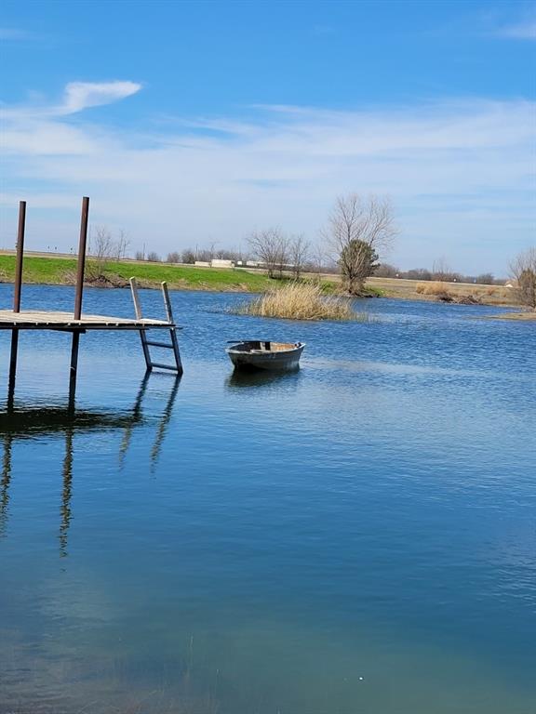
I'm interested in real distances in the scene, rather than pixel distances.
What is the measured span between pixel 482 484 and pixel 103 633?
27.5 feet

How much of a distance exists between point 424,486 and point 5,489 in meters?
6.43

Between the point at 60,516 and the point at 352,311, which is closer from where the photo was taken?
the point at 60,516

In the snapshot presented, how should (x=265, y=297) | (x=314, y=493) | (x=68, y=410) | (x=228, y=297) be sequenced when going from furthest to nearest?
(x=228, y=297)
(x=265, y=297)
(x=68, y=410)
(x=314, y=493)

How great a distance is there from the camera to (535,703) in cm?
725

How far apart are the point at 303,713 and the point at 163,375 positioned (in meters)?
19.0

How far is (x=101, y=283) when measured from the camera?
73.7 metres

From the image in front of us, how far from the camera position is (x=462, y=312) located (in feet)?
241

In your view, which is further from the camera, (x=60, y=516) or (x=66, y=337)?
(x=66, y=337)

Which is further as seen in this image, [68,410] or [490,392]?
[490,392]

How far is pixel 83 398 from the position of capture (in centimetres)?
2006

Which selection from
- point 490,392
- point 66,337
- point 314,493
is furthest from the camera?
point 66,337

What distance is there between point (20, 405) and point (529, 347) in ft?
99.4

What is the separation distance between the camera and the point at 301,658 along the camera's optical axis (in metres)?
7.63

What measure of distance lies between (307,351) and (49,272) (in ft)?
148

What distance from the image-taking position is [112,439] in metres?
16.1

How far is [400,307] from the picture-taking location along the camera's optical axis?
74938mm

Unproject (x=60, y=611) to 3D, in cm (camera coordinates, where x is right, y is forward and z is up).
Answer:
(-194, 812, -237)

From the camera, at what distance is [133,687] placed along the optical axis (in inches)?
267

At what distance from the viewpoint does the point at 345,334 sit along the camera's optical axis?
42750 millimetres

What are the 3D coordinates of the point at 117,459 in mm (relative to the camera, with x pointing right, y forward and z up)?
(-2502, 14516, -1712)

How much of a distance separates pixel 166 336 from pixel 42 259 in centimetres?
4418

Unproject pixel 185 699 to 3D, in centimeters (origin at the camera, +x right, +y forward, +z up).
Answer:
(-64, 673, -265)
